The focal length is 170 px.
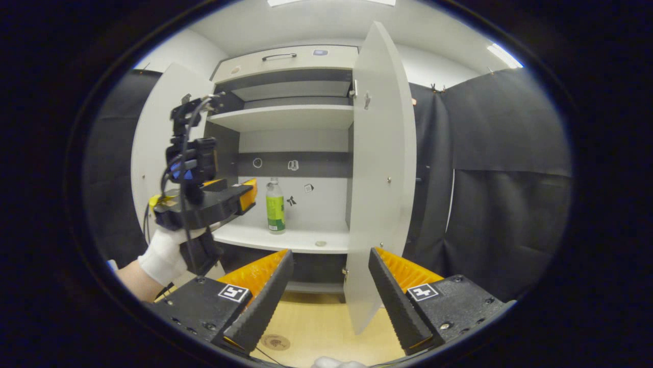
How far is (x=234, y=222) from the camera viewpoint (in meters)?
0.598

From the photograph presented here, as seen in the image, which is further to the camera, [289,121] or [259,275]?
[289,121]

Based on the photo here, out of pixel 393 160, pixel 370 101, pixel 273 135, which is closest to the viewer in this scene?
pixel 393 160

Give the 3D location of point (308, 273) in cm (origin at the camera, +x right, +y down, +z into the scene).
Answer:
(-7.4, 39.7, 58.2)

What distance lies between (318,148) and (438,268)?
4.416 feet

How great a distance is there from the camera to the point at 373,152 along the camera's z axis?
0.831ft

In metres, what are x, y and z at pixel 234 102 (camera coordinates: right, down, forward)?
(-0.387, -0.408, 0.519)

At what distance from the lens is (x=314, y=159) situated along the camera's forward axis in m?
0.678

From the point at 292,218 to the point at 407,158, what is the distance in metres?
0.638

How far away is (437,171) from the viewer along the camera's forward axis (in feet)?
2.966

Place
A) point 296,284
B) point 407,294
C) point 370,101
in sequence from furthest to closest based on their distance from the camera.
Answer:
point 296,284 > point 370,101 > point 407,294

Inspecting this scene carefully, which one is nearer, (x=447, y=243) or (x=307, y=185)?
(x=307, y=185)

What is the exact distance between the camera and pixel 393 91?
0.505 feet

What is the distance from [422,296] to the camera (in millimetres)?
57

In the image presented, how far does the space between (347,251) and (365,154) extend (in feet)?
1.028

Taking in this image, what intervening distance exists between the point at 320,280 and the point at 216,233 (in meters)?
0.439

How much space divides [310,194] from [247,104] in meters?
0.587

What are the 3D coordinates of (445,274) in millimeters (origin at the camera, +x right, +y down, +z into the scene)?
(928, 770, 841)

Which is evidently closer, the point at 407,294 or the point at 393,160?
the point at 407,294

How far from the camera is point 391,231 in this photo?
0.177 meters

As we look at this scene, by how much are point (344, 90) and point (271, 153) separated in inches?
17.07

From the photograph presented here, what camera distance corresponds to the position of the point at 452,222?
879 mm

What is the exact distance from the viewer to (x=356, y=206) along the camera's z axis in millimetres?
373
